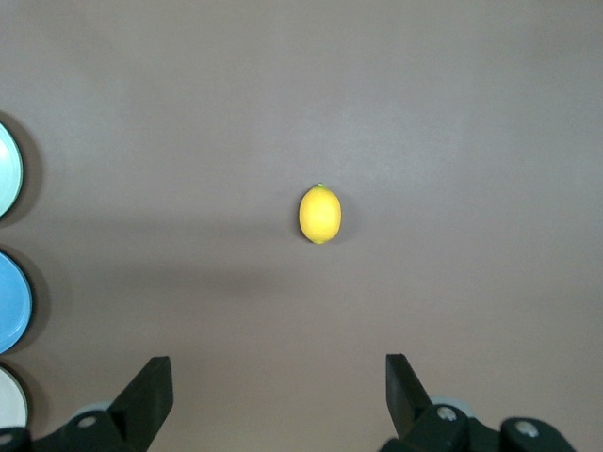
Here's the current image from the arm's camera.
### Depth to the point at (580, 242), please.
I'd estimate 59.8 centimeters.

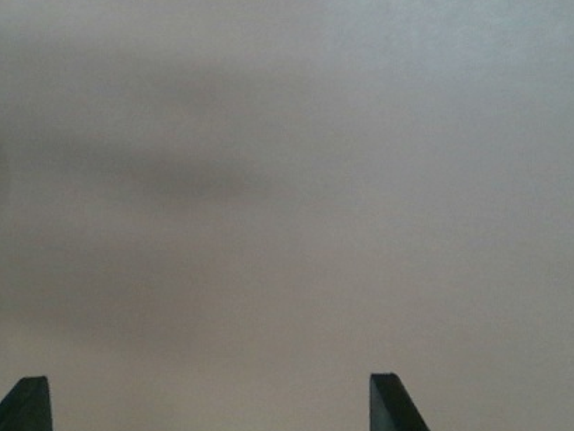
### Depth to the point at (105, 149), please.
I'd estimate 52.0 centimeters.

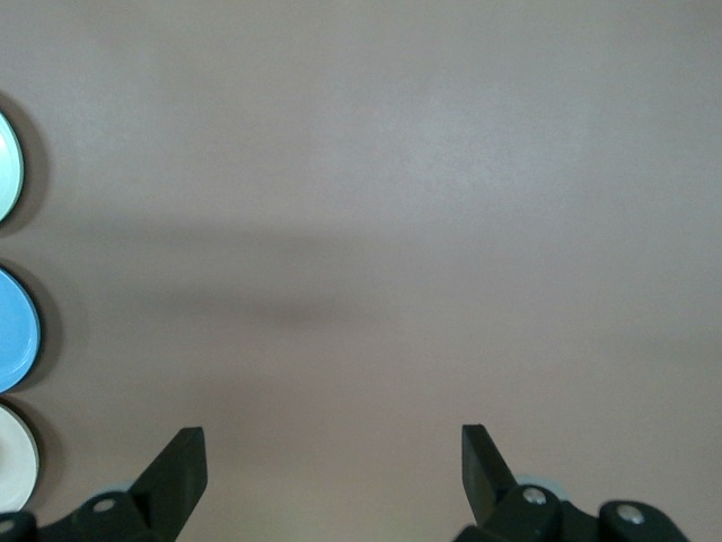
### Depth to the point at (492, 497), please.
I'd estimate 11.4 centimeters.

